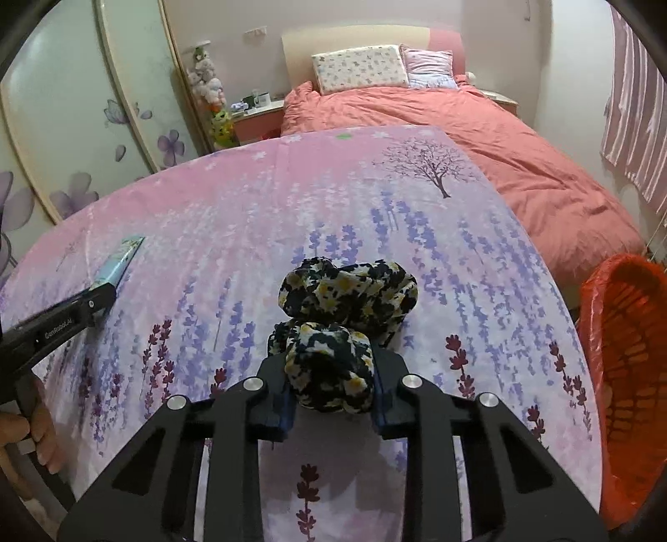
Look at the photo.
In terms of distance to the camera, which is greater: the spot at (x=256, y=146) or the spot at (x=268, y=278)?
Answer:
My answer is the spot at (x=256, y=146).
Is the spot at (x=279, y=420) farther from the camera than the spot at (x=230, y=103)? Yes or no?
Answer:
no
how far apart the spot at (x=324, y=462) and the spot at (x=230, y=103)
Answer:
Best guess: 2345 mm.
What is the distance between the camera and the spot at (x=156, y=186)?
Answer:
That's 312 mm.
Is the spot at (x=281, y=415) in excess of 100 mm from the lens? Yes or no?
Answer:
no
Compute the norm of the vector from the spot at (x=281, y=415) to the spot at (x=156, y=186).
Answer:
394 mm or so.
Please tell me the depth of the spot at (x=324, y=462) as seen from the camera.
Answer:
It's 93 mm away.
